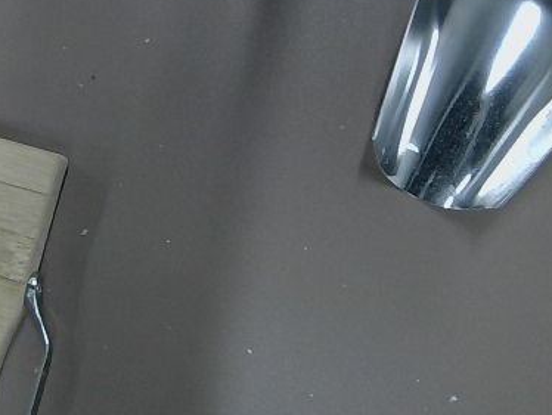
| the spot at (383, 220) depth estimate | 34.9 centimetres |
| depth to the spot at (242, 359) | 35.0 centimetres |
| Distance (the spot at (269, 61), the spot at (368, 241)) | 10.4 centimetres |
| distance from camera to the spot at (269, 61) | 34.7 centimetres |
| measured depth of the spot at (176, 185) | 34.7 centimetres |
